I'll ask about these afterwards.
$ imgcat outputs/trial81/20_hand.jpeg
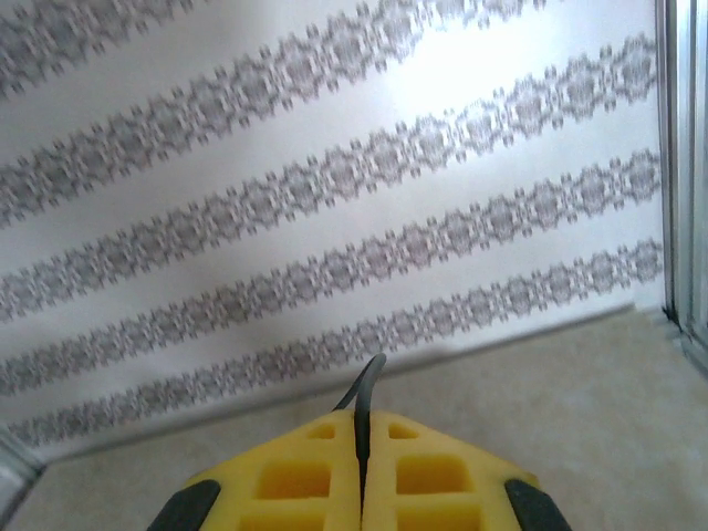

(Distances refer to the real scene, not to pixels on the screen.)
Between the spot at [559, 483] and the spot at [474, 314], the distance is 258 mm.
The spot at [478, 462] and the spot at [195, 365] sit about 737 mm from each other.
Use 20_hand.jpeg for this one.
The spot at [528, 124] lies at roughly 522 mm from the camera.
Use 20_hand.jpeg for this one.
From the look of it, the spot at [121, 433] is 824 mm from the camera.
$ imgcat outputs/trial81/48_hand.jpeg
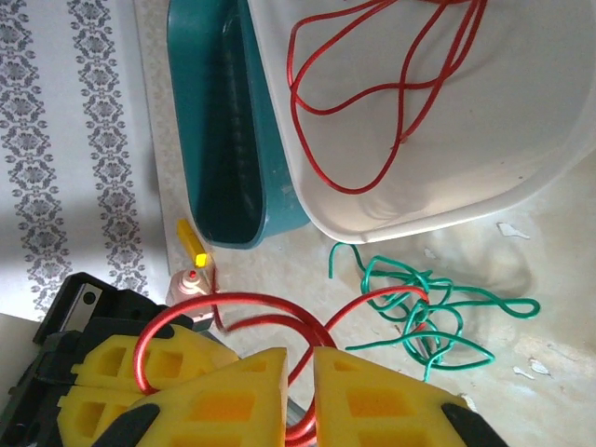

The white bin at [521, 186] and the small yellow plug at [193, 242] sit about 509 mm from each other.
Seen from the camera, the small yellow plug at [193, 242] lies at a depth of 569 mm.
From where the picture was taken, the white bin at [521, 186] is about 121 mm away.
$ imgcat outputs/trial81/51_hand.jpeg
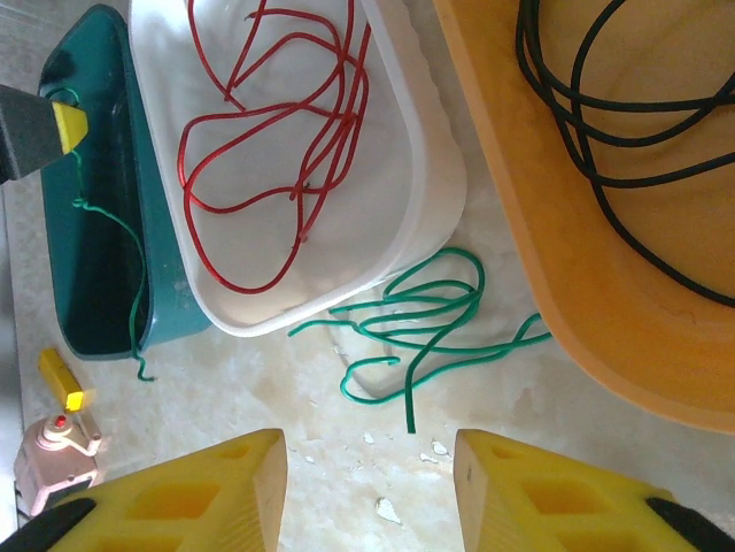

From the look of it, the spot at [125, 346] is 383 mm from the camera.
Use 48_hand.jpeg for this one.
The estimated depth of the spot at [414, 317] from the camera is 237 mm.
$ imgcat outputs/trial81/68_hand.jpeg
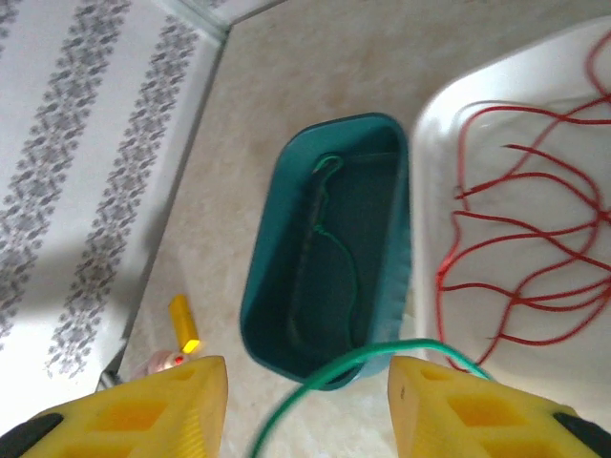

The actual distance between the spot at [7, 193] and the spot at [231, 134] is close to 363 mm.
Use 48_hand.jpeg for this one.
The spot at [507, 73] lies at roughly 175 mm from the camera.
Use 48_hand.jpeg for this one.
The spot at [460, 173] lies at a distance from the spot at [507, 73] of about 54 mm.
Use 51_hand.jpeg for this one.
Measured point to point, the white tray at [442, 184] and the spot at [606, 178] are 63 mm apart.
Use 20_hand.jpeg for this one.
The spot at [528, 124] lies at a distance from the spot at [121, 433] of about 870 mm.
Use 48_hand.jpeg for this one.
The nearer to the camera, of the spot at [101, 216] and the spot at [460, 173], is the spot at [460, 173].
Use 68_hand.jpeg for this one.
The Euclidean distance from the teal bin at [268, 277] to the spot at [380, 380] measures 153 mm.
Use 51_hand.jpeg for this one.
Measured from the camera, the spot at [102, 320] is 385 mm away.
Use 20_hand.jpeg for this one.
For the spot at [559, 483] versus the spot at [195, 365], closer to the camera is the spot at [559, 483].
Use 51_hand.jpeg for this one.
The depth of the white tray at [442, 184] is 178 mm.
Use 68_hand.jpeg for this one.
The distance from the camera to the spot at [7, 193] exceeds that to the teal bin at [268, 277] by 178 mm.
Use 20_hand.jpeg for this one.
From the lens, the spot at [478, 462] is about 70 mm away.
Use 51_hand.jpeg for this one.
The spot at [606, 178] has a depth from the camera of 174 mm.
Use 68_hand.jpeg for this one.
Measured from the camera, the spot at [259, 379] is 435 mm away.
